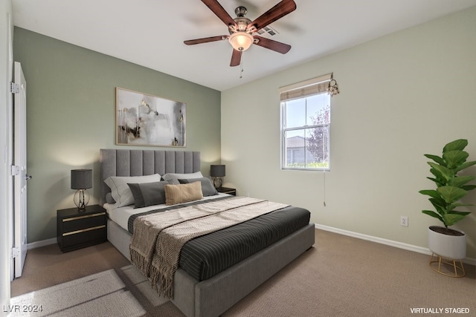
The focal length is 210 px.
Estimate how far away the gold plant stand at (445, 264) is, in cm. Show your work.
Edge pixels: (429, 261), (465, 271)
Real span ~ 40.6 cm
Span in pixels = sqrt((465 - 429)**2 + (271 - 261)**2) = 37 px
Depth = focal length * real span / span in pixels = 210 * 40.6 / 37 = 230.4 cm
